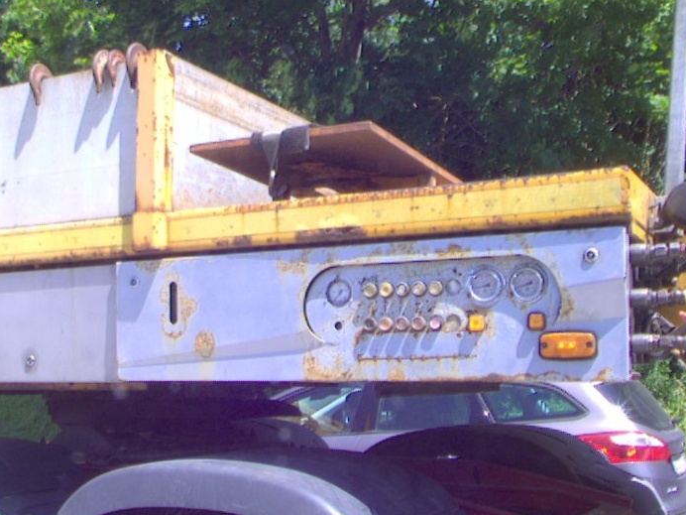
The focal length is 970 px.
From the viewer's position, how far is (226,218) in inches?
90.0

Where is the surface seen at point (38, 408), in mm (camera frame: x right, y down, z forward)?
(-1061, 502, 3275)

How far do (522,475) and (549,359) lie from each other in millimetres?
1758

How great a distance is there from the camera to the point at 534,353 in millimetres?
2235

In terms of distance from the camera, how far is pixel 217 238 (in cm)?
232

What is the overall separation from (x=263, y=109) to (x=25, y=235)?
2.42ft

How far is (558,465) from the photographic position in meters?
3.76

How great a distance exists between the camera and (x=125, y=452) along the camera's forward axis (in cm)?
340

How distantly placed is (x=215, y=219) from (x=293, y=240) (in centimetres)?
20

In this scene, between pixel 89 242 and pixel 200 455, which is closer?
pixel 89 242

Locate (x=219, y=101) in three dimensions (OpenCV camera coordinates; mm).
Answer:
(-329, -393, 2585)

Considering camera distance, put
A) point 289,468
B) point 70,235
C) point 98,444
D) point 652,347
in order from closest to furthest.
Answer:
point 652,347 → point 70,235 → point 98,444 → point 289,468

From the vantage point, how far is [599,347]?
213 cm

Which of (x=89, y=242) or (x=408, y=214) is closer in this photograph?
(x=408, y=214)

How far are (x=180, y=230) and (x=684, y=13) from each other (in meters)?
1.28

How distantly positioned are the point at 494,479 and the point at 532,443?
33cm

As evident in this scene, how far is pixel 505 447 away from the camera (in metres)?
3.84

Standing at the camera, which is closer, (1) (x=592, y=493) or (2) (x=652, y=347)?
(2) (x=652, y=347)

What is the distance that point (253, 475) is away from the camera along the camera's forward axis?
3995mm

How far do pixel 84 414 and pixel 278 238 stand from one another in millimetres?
1134

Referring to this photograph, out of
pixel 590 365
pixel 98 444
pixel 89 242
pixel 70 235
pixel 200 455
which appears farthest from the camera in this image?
pixel 200 455

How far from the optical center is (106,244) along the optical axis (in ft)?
7.98

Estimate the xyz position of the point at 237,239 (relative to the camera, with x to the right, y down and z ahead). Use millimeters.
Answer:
(-258, -41, 2339)
